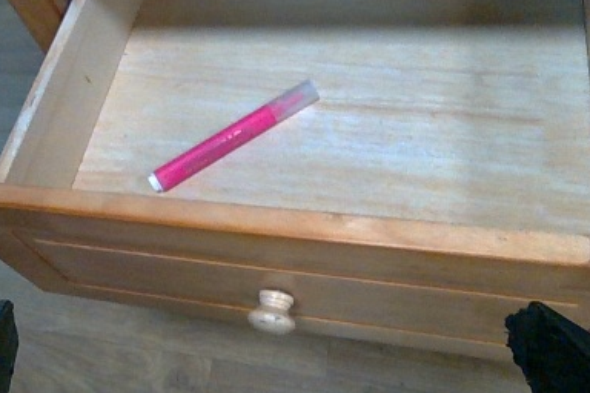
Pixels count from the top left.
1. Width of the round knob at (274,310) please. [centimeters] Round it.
2 cm
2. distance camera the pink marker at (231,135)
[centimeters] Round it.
41 cm
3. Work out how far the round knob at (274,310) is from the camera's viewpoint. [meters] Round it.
0.31 m
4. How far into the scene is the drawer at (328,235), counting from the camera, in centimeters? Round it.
26 cm
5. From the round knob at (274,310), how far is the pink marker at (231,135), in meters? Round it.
0.14 m
